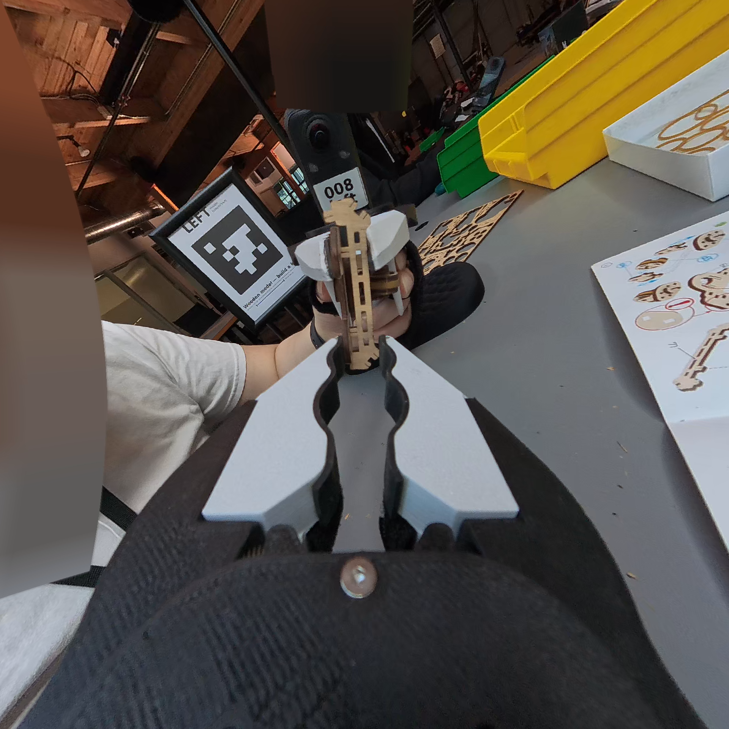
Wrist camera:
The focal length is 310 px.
<question>How far is it from the spot at pixel (x=172, y=356) over to the spot at pixel (x=557, y=166), in m? Round it.</question>
<answer>approx. 0.51 meters</answer>
<question>dist the spot at pixel (x=496, y=164) to the spot at pixel (x=563, y=132), in m? Round it.</question>
<answer>approx. 0.14 meters</answer>
<question>If I'm looking through this camera, how far away is the spot at pixel (x=310, y=616), in m? Round it.</question>
<answer>approx. 0.05 meters</answer>
<question>what is distance of the spot at pixel (x=347, y=234) to the camera
Give it in m. Round it.</question>
<answer>approx. 0.13 meters</answer>
<question>Given 0.2 meters, is the spot at pixel (x=172, y=356) nearer the camera than that? Return a boolean.</question>
<answer>false</answer>
